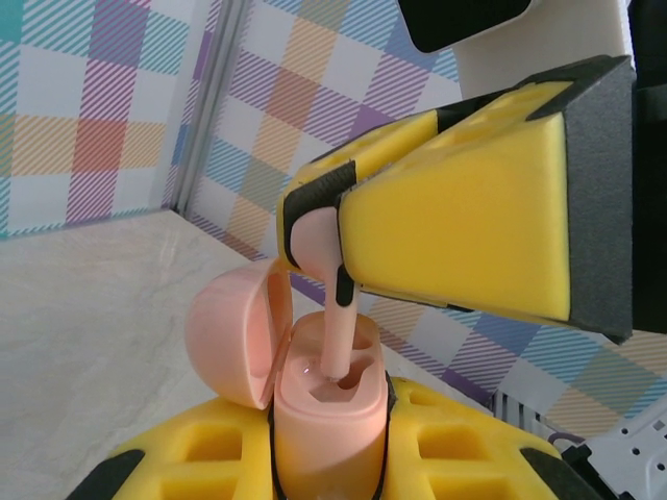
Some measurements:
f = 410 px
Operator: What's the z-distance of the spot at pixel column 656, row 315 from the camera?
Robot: About 10 cm.
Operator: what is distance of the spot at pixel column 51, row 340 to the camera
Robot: About 45 cm.
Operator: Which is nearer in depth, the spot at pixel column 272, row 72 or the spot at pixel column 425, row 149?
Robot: The spot at pixel column 425, row 149.
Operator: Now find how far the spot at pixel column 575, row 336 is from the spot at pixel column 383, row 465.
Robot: About 71 cm.
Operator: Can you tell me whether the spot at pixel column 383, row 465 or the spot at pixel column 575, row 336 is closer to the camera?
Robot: The spot at pixel column 383, row 465.
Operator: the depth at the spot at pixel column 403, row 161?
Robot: About 8 cm.
